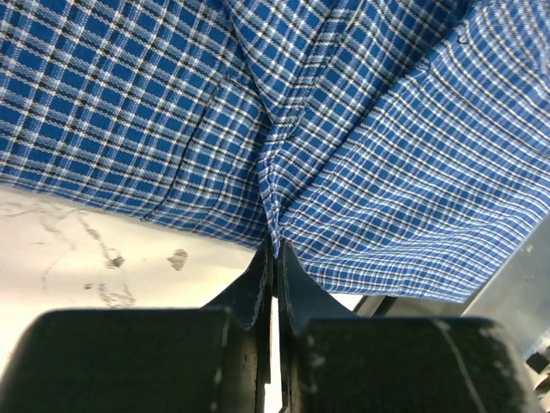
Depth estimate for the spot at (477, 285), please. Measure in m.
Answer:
0.24
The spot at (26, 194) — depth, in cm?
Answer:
11
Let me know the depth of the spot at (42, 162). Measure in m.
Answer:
0.10
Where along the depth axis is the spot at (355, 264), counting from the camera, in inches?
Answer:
7
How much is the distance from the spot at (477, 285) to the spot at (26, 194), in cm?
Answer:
26
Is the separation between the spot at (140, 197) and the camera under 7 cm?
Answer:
no
